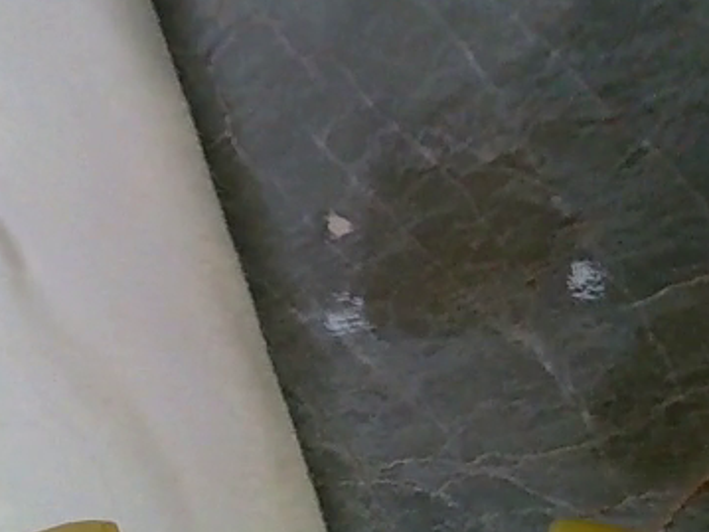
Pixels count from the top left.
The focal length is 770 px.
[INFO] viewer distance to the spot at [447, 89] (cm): 9
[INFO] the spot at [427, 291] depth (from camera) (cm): 10
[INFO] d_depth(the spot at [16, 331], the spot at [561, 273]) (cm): 4
